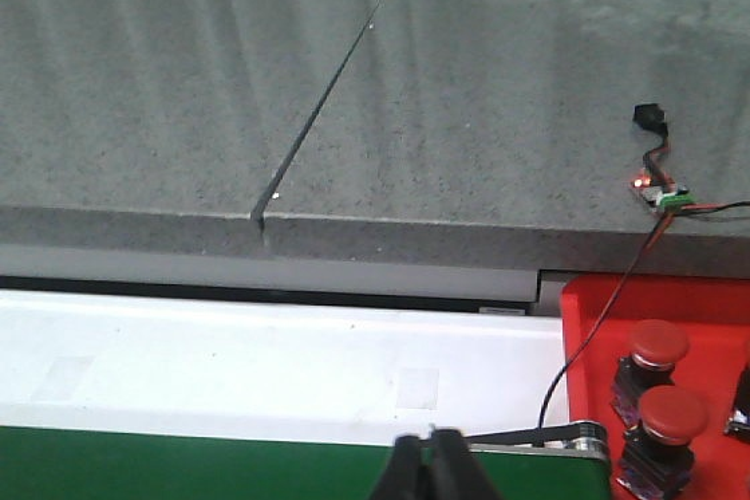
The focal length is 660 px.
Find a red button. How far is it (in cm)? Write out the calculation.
Location: (674, 416)
Edge pixels: (640, 414), (706, 414)
Apparent size = 706 − 640 = 66 px
Physical size ≈ 3.6 cm
Depth = focal length × physical size / apparent size = 660 × 3.6 / 66 = 36.0 cm
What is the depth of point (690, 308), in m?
0.53
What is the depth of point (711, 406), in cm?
47.3
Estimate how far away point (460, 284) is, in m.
0.55
